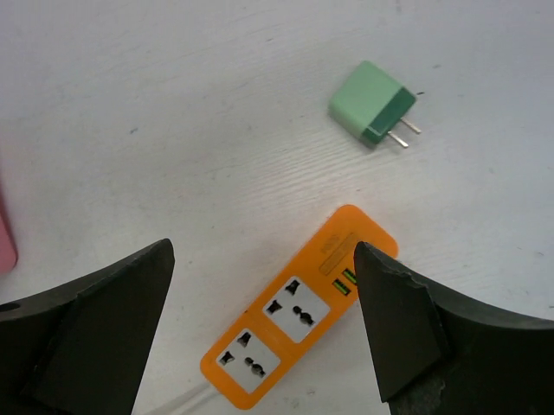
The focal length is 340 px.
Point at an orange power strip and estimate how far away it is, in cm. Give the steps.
Position in the image: (312, 291)
Edge pixels: (220, 392), (375, 223)
Size in the image = √((375 − 220)² + (392 − 223)²) = 229 px
Actual size ≈ 15.7 cm
Depth = focal length × actual size / size in the image = 340 × 15.7 / 229 = 23.3 cm
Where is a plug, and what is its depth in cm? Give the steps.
Position in the image: (372, 101)
Edge pixels: (356, 137), (401, 84)
Size in the image = √((401 − 356)² + (137 − 84)²) = 70 px
Actual size ≈ 4.3 cm
Depth = focal length × actual size / size in the image = 340 × 4.3 / 70 = 20.9 cm
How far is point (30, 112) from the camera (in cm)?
28.7
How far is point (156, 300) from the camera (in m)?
0.131
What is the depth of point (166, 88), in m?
0.270
